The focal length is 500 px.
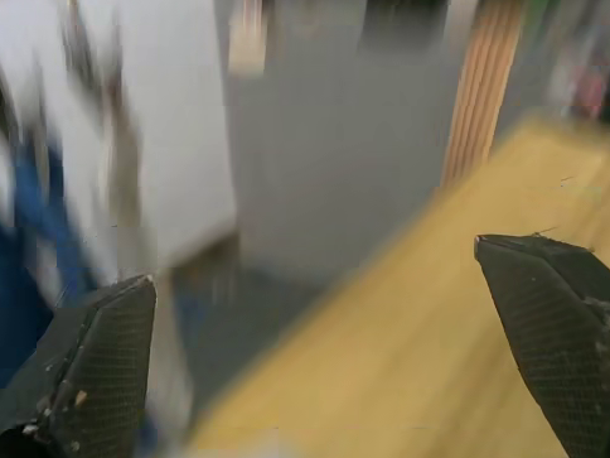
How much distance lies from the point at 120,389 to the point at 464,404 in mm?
240

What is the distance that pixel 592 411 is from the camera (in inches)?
2.84

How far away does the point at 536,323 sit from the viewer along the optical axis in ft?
0.28

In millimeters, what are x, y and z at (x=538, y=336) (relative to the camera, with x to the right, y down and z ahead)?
(40, 18, 87)

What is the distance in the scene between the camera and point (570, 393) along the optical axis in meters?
0.08

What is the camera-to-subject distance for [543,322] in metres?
0.08

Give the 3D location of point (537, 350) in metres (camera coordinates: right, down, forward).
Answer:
(0.040, 0.021, 0.088)

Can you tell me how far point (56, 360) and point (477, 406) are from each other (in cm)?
25.8

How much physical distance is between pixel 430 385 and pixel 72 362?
0.825ft

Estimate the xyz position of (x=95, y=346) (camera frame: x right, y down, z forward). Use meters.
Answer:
(-0.031, 0.018, 0.073)

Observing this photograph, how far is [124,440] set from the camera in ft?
0.27

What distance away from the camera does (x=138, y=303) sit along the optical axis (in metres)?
0.10

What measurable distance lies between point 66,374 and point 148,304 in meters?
0.04

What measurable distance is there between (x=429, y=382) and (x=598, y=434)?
22.5 cm

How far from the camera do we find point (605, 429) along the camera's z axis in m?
0.07

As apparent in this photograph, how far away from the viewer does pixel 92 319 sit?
3.00 inches

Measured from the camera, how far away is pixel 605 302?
0.07 m
